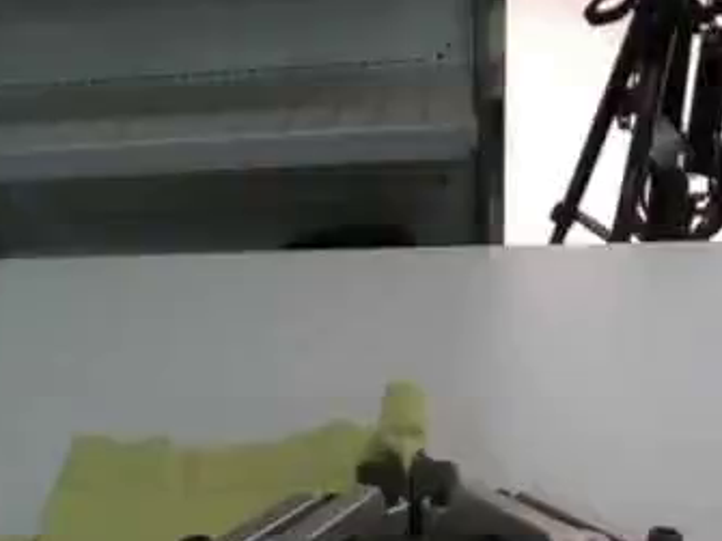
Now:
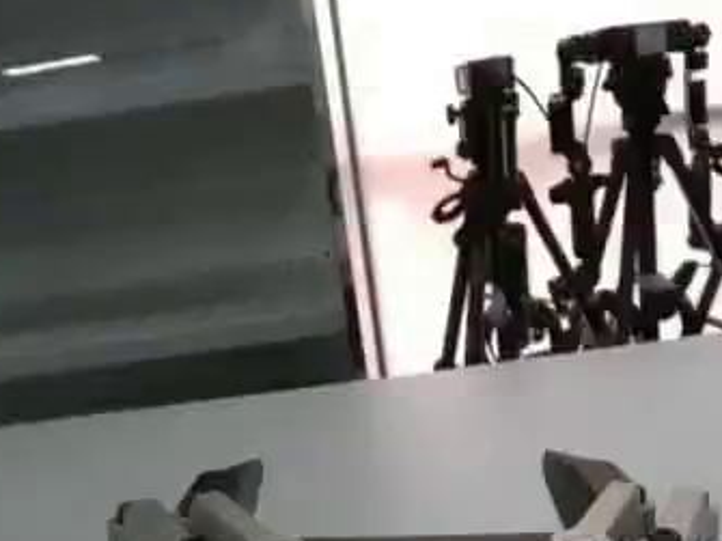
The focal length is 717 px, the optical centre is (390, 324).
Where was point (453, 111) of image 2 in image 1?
out of view
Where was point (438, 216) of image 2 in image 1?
[593, 16]
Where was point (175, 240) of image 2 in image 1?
[253, 20]
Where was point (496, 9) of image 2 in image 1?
out of view
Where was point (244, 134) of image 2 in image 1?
out of view
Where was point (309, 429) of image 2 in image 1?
[518, 334]
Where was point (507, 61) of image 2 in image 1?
out of view
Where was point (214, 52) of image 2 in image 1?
out of view
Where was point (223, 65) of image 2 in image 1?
out of view
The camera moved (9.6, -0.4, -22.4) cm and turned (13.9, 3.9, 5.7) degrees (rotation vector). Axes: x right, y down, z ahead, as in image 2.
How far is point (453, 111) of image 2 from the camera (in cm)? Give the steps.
Match in image 1: out of view, so can't triangulate
Estimated depth ≈ 115.3 cm
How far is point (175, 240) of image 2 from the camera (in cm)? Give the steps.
Match in image 1: (253, 20)
Lens distortion: small
With the camera's turn undone = (253, 20) rotated by (-13.9, -3.9, -5.7) degrees = (193, 222)
Disparity in x = 193 − 175 = 18 px
Pixels from centre = 193 − 390 = -197 px
Depth = (focal length × move right − pixels from centre × move ahead) / disparity = (717 × 9.6 − (-197) × (-22.4)) / 18 = (6883.2 − 4412.8) / 18 = 2470.4 / 18 = 137.2 cm
